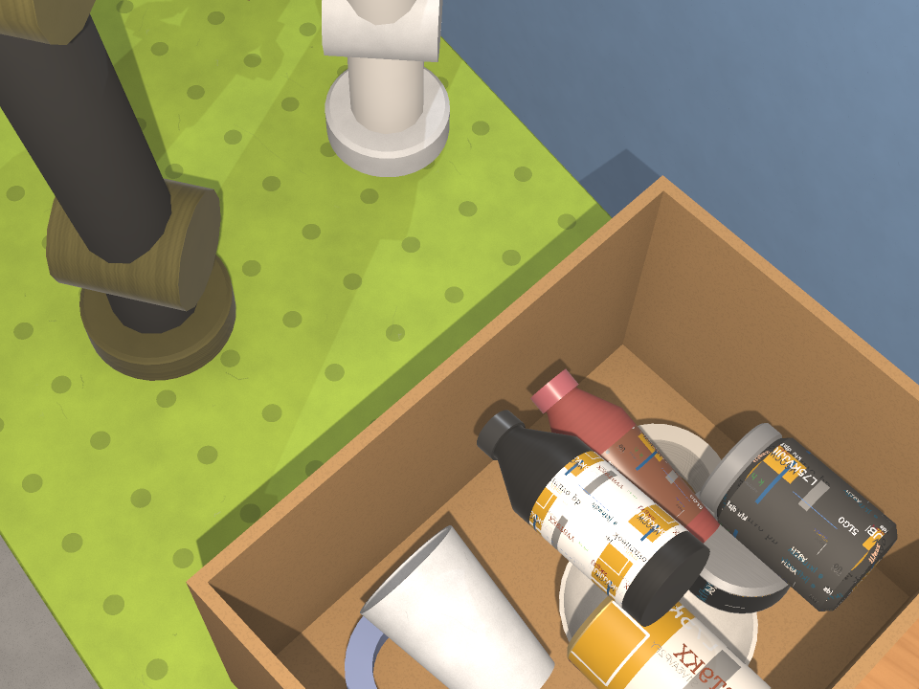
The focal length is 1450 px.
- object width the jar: 3 in
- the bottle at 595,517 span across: 2 in
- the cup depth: 36 in
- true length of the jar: 4 in
